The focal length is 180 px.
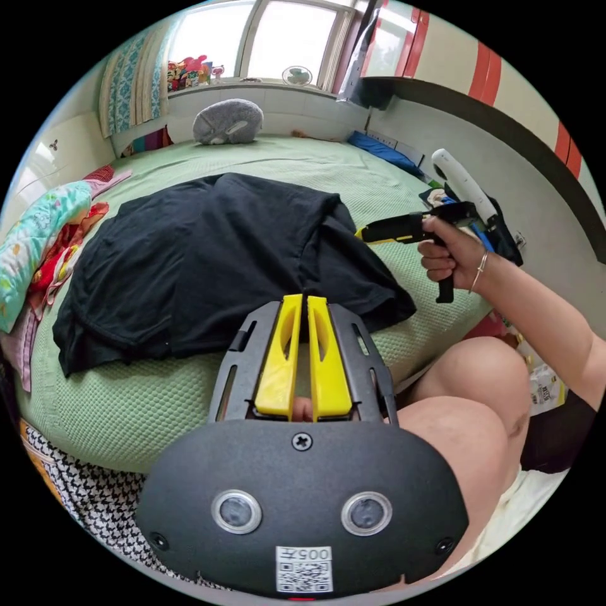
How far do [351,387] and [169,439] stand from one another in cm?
23.7

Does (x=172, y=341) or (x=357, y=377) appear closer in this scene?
(x=357, y=377)

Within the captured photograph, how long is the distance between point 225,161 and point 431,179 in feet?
4.882

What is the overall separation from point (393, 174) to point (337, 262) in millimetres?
968

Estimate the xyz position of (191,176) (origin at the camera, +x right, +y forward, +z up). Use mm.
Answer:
(-371, 413, 427)

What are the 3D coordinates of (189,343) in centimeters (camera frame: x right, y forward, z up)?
(-13.5, 17.9, -4.2)

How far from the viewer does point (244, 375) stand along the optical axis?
0.072 meters

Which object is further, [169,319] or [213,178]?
[213,178]

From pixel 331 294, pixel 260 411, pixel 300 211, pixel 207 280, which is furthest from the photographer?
pixel 300 211

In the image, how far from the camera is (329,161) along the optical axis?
690 millimetres

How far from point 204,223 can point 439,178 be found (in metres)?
1.670

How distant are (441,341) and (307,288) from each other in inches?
12.15

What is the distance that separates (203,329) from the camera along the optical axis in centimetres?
18.9

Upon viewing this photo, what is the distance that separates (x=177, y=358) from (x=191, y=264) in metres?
0.131

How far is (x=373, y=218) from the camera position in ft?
1.342

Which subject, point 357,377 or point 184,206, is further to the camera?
point 184,206

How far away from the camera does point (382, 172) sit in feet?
2.404

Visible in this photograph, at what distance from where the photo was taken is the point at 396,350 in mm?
249

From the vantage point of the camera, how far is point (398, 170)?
0.905m

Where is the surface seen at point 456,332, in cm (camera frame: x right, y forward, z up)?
(36.6, 33.3, -6.2)

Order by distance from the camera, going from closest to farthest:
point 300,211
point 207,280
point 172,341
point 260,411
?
1. point 260,411
2. point 172,341
3. point 207,280
4. point 300,211

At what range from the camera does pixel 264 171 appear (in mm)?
474

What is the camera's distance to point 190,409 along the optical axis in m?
0.164
